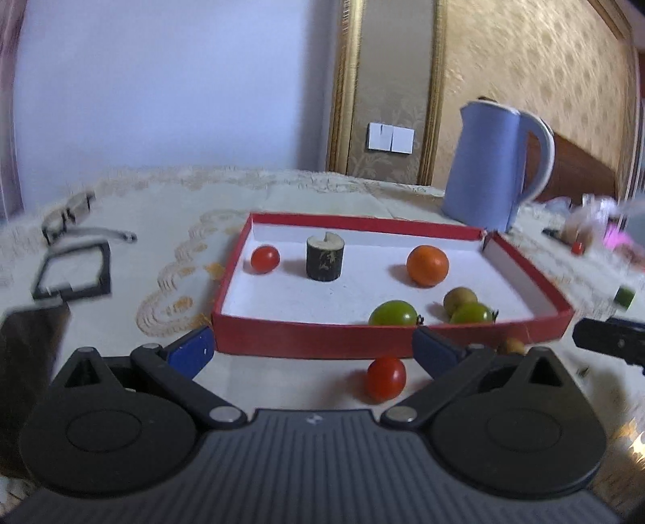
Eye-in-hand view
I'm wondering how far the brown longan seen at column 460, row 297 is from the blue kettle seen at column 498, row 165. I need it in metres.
0.332 m

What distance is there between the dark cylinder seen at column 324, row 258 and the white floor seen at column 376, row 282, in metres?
0.060 m

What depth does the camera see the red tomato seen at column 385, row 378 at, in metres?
0.158 m

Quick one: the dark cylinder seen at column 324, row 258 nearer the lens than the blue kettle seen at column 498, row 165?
yes

